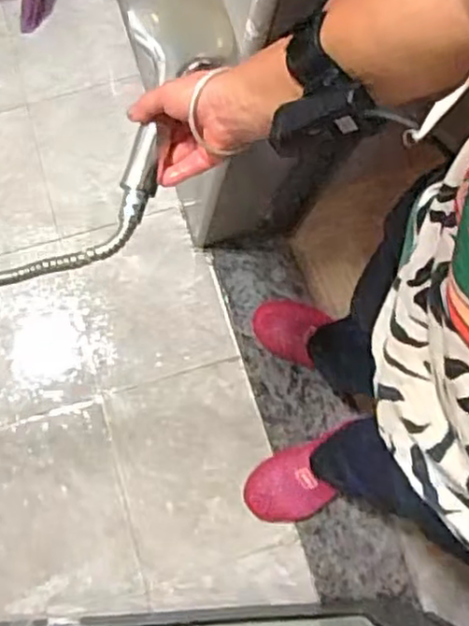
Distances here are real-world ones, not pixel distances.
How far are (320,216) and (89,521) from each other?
0.67m

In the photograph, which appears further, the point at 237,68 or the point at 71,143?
the point at 71,143

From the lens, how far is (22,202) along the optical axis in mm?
1275

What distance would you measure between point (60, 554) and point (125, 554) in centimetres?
10.6

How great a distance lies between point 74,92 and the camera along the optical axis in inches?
52.46

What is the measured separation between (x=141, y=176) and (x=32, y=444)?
2.539ft

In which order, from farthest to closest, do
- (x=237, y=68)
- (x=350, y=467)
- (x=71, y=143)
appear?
(x=71, y=143) > (x=350, y=467) > (x=237, y=68)

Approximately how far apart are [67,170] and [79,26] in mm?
336

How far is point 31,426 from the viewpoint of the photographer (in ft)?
4.02

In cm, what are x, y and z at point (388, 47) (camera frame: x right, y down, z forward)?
(8.6, -15.1, 38.5)

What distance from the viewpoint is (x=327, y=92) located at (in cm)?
41.8

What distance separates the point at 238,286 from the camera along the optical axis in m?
1.31

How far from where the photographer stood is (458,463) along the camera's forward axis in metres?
0.46

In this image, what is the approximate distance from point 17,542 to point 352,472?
55.0cm

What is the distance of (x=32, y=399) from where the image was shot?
1.24 meters

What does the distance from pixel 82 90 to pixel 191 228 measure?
377 mm

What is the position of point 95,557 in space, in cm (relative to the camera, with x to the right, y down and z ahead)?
(-23.2, 38.7, 118.1)

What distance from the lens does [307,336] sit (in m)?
1.29

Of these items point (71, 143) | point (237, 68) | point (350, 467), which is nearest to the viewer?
point (237, 68)

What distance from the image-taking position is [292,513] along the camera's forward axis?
1247mm

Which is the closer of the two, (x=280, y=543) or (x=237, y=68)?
(x=237, y=68)

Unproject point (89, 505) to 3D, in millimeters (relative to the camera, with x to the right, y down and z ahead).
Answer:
(-248, 312, 1198)
